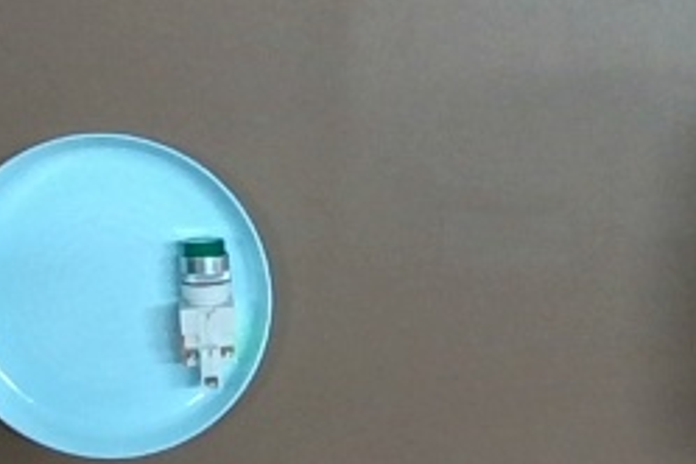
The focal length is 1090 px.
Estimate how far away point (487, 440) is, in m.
0.634
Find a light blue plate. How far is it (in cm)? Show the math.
Location: (57, 283)
Opposite edges: (104, 135), (104, 457)
Size in pixels = 457 − 135 = 322 px
True size ≈ 18.2 cm
Distance from the camera = focal length × true size ÷ size in pixels = 1090 × 18.2 ÷ 322 = 61.6 cm
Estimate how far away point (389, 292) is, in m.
0.616
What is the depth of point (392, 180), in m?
0.602
